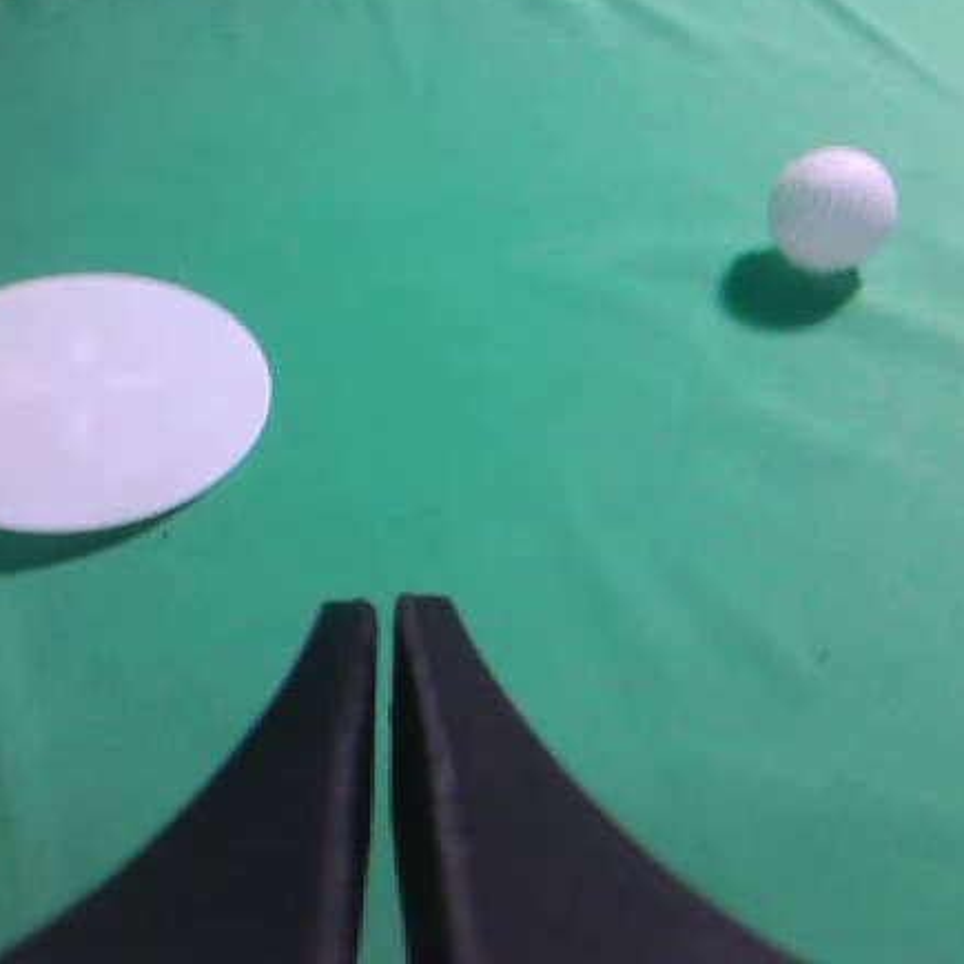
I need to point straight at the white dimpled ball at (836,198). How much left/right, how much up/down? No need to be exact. Shift 145 millimeters to the right and 6 millimeters up.
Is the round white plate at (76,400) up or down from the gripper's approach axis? In the gripper's frame, pointing straight at the round white plate at (76,400) requires the gripper to move down.
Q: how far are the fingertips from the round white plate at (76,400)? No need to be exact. Around 243 millimeters, I'd say.
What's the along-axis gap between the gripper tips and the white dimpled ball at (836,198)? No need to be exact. Roughly 250 millimeters ahead of the tips.
